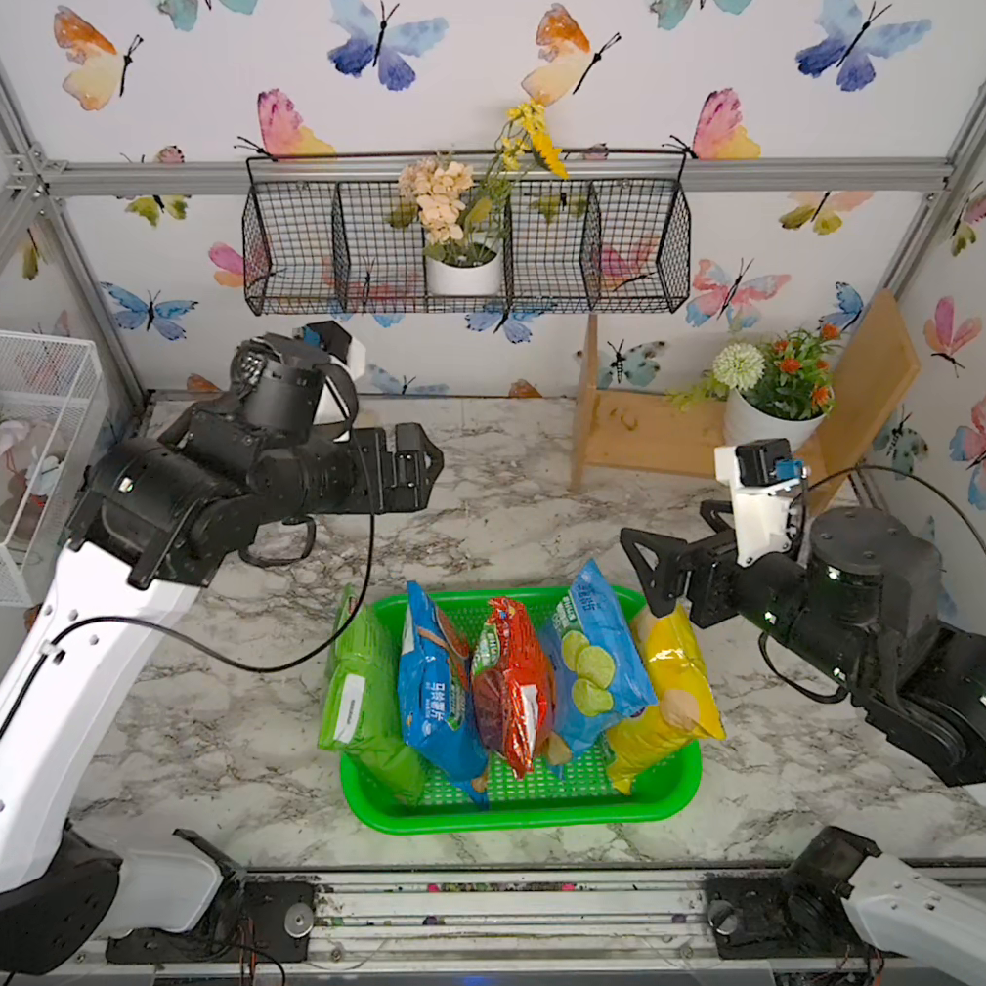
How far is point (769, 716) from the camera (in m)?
0.89
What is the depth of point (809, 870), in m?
0.67
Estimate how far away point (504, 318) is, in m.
1.15
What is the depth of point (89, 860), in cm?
44.6
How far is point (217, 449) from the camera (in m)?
0.45
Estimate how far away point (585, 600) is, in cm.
78.6
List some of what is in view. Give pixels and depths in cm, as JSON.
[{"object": "white pot beige flowers", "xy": [463, 248], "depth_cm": 91.4}]
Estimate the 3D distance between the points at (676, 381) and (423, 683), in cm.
70.3
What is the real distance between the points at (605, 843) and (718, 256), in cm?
79.8
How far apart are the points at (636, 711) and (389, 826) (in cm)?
26.9
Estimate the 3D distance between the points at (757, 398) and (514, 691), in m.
0.55
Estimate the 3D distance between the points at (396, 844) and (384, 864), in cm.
2.3
